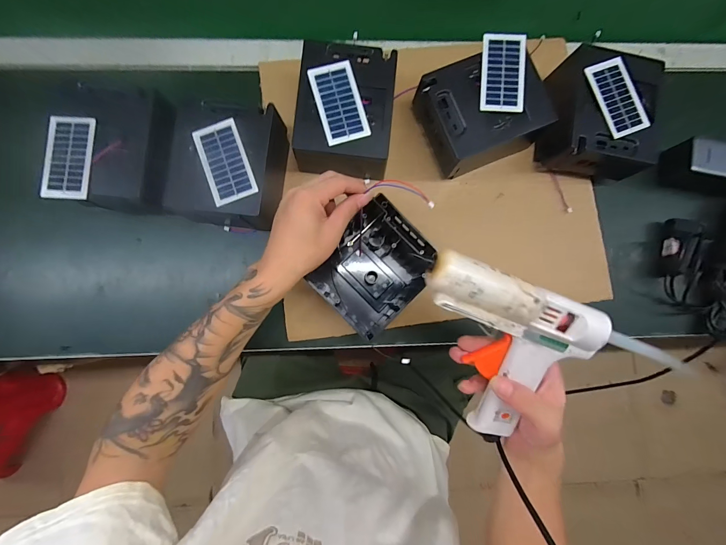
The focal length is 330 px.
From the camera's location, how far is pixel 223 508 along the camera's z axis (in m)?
0.299

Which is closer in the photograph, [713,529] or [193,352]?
[193,352]

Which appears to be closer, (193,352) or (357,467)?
(193,352)

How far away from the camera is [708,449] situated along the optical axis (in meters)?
1.200

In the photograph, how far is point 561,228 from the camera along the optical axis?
1.525 ft

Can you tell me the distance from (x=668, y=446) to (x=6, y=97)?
6.746 feet

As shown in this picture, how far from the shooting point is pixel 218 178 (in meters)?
0.374

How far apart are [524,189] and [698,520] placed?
64.27 inches

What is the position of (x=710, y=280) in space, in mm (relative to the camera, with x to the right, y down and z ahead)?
(486, 12, 455)

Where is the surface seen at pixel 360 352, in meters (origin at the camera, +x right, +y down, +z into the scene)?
(-0.007, 0.200, 0.819)

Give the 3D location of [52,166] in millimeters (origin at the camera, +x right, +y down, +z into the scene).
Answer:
(-357, -122, 374)

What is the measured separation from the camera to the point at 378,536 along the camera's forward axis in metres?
0.346

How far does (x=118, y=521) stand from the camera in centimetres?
26.1

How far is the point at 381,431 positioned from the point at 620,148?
1.702 feet

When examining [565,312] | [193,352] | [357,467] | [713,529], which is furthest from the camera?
[713,529]

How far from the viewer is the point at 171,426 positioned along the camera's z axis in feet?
1.086

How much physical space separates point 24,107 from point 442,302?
1.966ft

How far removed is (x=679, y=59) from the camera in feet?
1.617

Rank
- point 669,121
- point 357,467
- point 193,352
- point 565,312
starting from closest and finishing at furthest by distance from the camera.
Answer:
point 565,312
point 193,352
point 357,467
point 669,121

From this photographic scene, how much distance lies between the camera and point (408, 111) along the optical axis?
18.02 inches

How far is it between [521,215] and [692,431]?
1389 mm

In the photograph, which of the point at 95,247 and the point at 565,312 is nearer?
the point at 565,312

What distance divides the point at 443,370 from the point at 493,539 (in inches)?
9.64
